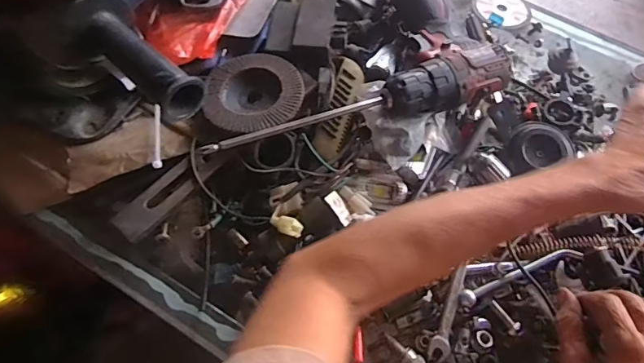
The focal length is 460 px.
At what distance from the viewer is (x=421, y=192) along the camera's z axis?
16.87 inches

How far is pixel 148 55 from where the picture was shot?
0.41m

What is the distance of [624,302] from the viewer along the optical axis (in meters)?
0.32

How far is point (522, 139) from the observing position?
426 mm

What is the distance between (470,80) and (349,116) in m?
0.12

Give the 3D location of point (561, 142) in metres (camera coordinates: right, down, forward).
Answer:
(0.234, -0.038, 0.423)

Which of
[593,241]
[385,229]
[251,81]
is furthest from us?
[251,81]

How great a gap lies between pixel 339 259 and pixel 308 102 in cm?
23.2

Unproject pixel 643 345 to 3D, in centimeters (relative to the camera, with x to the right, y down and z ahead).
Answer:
(21.2, 10.8, 28.6)

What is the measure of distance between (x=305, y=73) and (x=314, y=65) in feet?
0.05

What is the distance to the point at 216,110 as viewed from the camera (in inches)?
17.41

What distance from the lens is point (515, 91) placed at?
492 millimetres

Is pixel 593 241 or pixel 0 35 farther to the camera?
pixel 0 35

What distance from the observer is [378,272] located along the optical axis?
275mm

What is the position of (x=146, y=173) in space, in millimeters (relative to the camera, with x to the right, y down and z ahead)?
(-158, -8, 436)

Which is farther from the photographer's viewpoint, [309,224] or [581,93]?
[581,93]

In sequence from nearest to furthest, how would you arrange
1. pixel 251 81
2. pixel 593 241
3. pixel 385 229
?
pixel 385 229 < pixel 593 241 < pixel 251 81

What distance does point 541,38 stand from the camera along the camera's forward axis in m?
0.53

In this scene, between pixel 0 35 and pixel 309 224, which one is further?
pixel 0 35

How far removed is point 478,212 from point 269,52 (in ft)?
0.97

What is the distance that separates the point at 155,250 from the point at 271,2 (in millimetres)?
300

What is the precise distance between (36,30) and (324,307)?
1.280 ft

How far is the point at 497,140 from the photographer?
0.46 metres
